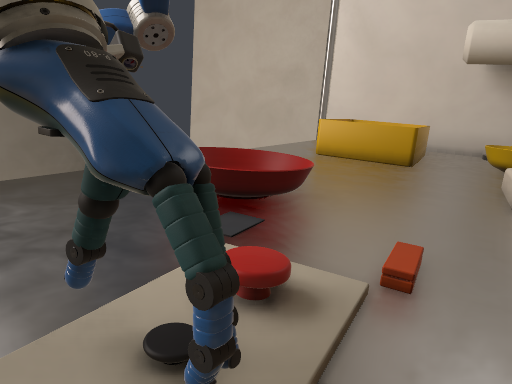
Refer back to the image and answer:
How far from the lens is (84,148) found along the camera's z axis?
0.16m

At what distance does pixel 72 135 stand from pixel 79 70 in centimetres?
3.1

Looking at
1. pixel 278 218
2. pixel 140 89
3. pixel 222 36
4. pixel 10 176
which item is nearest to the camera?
pixel 140 89

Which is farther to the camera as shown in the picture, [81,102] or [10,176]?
[10,176]

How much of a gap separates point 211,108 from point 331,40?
1.79 meters

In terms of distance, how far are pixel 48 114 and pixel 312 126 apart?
3318mm

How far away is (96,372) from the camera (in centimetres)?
21.2

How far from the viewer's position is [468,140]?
1.78 meters

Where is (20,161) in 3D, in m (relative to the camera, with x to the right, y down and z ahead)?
(-2.665, -0.345, 4.267)

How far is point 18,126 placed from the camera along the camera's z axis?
164.62 inches

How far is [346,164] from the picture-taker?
1199 millimetres

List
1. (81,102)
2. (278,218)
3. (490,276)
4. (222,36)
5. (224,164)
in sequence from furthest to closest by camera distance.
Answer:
(222,36)
(224,164)
(278,218)
(490,276)
(81,102)

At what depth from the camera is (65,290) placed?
0.32 metres

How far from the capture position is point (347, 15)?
1.95 m

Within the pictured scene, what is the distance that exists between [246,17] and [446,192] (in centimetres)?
316.2

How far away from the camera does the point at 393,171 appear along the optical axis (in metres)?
1.13

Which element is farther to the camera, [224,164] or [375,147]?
[375,147]

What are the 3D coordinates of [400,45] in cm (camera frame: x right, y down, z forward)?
(71.1, -72.1, 185.6)

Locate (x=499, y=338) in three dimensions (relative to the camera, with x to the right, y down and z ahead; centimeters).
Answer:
(19.2, 11.6, 29.8)

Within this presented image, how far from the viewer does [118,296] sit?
0.32 metres

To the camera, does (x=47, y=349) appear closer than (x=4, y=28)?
No

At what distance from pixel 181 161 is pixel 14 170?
191.64 inches

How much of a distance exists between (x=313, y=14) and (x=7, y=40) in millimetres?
3431
